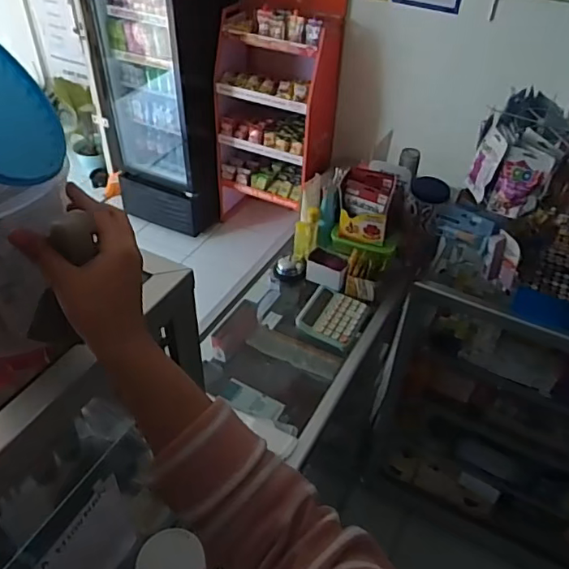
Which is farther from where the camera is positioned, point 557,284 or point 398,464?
point 398,464

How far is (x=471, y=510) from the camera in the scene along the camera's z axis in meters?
1.960

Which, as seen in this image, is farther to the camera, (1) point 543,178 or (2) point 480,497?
(2) point 480,497

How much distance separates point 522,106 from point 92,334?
106.7 cm

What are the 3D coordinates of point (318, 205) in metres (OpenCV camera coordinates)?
(0.083, -0.193, 1.302)

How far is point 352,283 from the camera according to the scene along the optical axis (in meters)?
1.285

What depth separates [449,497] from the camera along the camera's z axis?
195.8 centimetres

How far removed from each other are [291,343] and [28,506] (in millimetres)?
767

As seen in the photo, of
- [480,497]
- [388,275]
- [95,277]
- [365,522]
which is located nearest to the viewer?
[95,277]

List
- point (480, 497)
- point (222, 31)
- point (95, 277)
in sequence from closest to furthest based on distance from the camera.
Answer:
point (95, 277)
point (480, 497)
point (222, 31)

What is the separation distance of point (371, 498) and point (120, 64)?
2.299 m

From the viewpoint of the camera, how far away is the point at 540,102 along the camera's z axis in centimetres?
113.7

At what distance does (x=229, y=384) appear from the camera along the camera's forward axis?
4.121 feet

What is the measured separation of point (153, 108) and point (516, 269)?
6.936 ft

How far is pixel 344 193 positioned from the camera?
1.248 meters

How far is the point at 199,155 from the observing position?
2.815m

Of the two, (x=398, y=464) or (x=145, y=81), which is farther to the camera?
(x=145, y=81)

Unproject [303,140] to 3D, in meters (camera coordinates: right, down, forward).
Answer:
(0.092, -0.714, 2.628)

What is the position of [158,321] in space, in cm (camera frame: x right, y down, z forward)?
(-13.6, 4.0, 57.2)

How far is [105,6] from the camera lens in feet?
7.936

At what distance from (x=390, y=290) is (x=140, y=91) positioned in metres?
1.994

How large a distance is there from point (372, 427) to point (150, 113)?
1931 millimetres

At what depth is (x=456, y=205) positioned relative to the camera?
1251mm
